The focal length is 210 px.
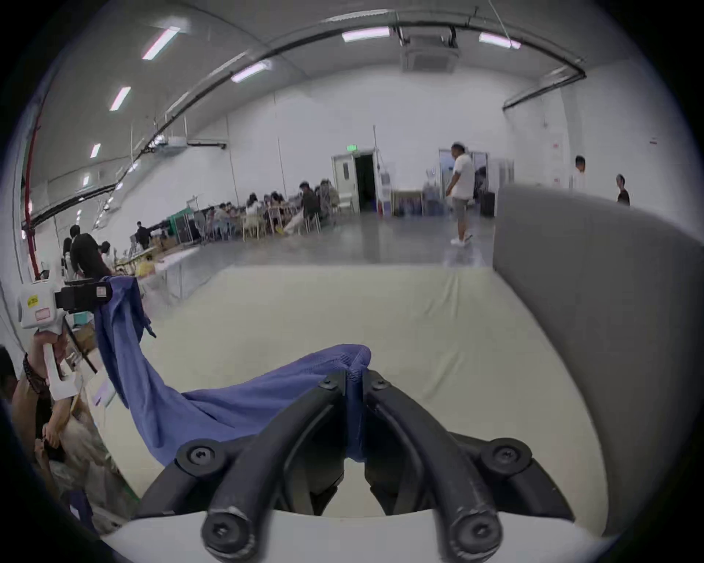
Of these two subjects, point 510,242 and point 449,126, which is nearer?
point 510,242

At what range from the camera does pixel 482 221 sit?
4966 millimetres

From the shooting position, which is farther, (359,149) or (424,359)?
(359,149)

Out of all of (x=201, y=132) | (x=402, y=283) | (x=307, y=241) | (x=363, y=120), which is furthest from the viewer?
(x=201, y=132)

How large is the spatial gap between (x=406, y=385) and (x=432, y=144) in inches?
276.62

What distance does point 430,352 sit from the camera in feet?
1.983

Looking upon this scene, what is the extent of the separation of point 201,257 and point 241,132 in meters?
5.607

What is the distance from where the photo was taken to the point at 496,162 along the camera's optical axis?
4.466 m

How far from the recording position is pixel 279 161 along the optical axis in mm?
6526

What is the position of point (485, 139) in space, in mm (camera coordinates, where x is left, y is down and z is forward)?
(-4250, -4514, 4707)

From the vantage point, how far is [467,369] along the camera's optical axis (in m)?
0.518

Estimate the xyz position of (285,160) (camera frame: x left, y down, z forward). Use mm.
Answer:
(2405, -4382, 6467)

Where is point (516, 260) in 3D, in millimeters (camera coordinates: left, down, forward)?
(-782, -101, 788)

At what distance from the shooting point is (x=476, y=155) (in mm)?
5235

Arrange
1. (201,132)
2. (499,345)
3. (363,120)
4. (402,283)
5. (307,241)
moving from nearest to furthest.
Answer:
1. (499,345)
2. (402,283)
3. (307,241)
4. (363,120)
5. (201,132)

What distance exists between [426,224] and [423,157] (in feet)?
8.546

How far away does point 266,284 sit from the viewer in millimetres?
1206

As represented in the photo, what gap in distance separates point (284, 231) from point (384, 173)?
11.891 ft

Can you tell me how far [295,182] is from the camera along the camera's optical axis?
6800mm

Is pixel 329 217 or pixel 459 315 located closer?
pixel 459 315

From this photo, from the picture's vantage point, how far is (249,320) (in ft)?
2.829

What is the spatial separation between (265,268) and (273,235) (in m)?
4.251

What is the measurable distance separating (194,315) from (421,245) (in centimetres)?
341.3
